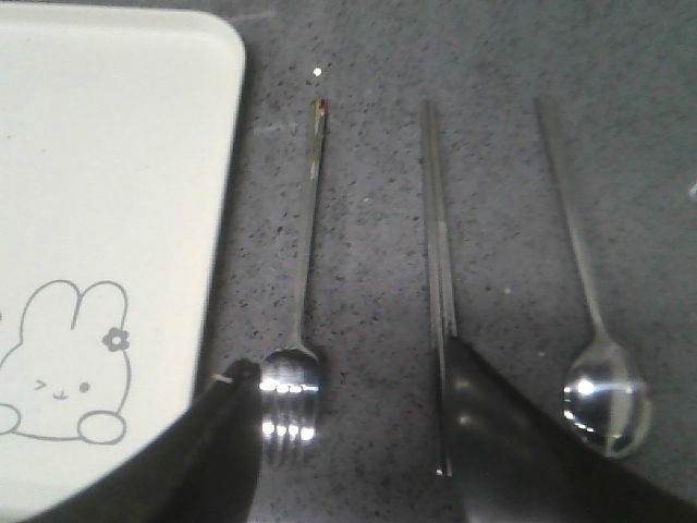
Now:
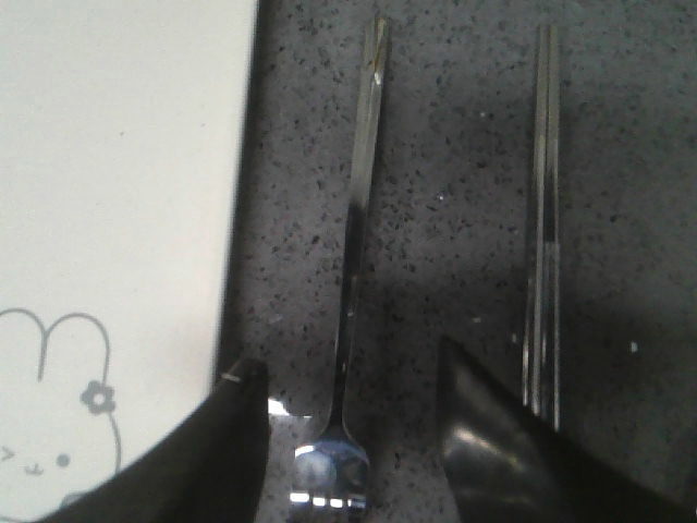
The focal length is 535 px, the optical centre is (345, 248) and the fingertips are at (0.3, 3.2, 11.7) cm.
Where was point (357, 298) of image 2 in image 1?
[310, 265]
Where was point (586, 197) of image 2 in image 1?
[462, 197]
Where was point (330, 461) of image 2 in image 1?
[290, 363]
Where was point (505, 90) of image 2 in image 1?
[404, 137]
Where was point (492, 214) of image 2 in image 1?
[401, 209]
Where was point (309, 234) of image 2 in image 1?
[275, 226]
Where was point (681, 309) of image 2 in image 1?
[536, 265]
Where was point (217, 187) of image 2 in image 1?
[211, 197]
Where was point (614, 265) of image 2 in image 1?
[486, 237]
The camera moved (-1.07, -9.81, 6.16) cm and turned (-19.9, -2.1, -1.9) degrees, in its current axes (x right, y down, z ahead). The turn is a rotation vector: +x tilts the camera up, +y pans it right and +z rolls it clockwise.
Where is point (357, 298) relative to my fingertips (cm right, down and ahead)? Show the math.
In image 1: (310, 265)
Lens distortion: small
Corrected for the turn = (310, 265) rotated by (19.9, 2.1, 1.9) degrees = (331, 73)
Shift in y = 73 - 298 = -225 px
Pixels from centre = 73 - 248 = -175 px
Depth = (focal length · move down - pixels from centre · move ahead) / shift = (535 · (-9.81) - (-175) · 6.16) / (-225) = (-5248.35 - (-1078)) / (-225) = -4170.35 / (-225) = 18.5 cm
Right of the camera = (x - centre x) · depth / focal length = (357 - 345) · 18.5 / 535 = 0.4 cm
Down from the camera = (y - centre y) · depth / focal length = (298 - 248) · 18.5 / 535 = 1.7 cm
Offset = (right, down, depth) - fingertips = (0.4, 1.7, 18.5) - (0.3, 3.2, 11.7) = (0.1, -1.5, 6.8) cm
Would closing now pinch that exact spot? no
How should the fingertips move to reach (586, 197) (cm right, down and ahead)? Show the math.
In image 1: (462, 197)
Lens distortion: small
Corrected for the turn = (462, 197) rotated by (19.9, 2.1, 1.9) degrees = (501, -2)
Shift in y = -2 - 197 = -199 px
Pixels from centre = -2 - 248 = -250 px
Depth = (focal length · move down - pixels from centre · move ahead) / shift = (535 · (-9.81) - (-250) · 6.16) / (-199) = (-5248.35 - (-1540)) / (-199) = -3708.35 / (-199) = 18.6 cm
Right of the camera = (x - centre x) · depth / focal length = (586 - 345) · 18.6 / 535 = 8.4 cm
Down from the camera = (y - centre y) · depth / focal length = (197 - 248) · 18.6 / 535 = -1.8 cm
Offset = (right, down, depth) - fingertips = (8.4, -1.8, 18.6) - (0.3, 3.2, 11.7) = (8.1, -5.0, 6.9) cm
Would closing now pinch that exact spot? no
